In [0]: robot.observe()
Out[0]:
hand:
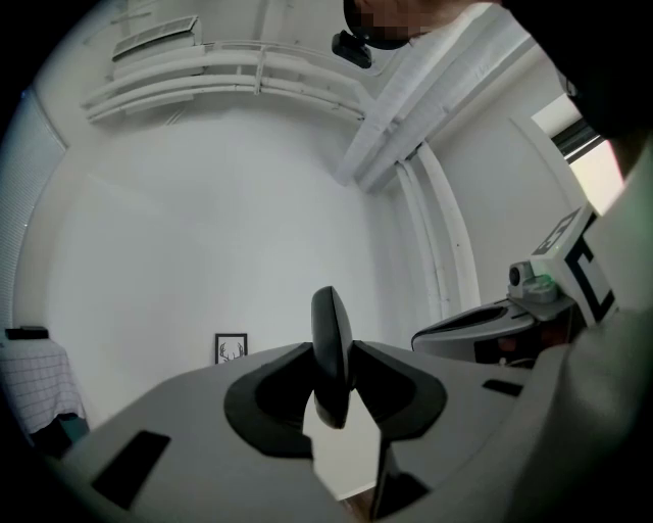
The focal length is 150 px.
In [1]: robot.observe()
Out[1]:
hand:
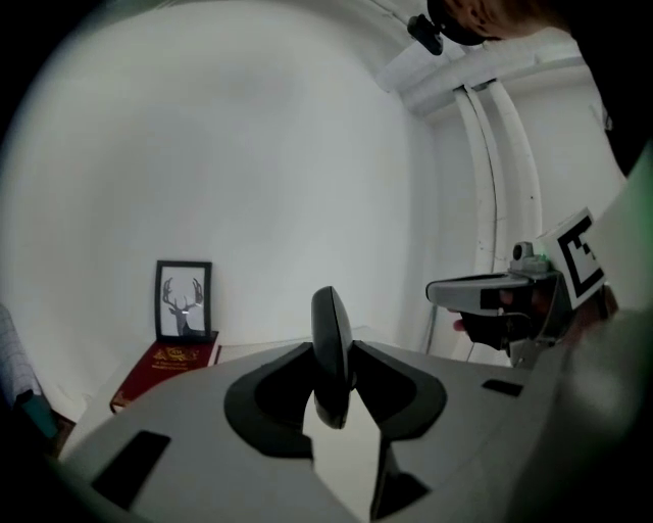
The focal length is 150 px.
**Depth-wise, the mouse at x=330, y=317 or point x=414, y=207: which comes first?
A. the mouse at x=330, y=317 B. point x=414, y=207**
A

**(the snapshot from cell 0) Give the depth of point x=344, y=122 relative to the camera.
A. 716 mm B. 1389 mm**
B

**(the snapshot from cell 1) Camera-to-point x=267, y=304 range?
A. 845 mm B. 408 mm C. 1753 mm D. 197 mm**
B

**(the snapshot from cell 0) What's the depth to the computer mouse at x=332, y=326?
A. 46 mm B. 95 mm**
B

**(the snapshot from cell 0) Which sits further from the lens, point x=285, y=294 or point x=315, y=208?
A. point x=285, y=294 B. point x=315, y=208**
B

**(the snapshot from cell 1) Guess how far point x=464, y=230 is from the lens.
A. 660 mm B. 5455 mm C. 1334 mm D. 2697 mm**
A

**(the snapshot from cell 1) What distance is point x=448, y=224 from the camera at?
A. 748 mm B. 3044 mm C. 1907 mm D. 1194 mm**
A

